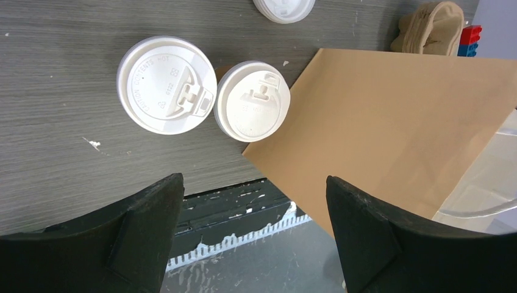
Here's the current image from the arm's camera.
Q: i wonder if the white lid at pixel <166, 74> is wider than 20 cm
A: No.
Q: Range to the white lid at pixel <166, 74> in centimetres? Number only.
A: 23.0
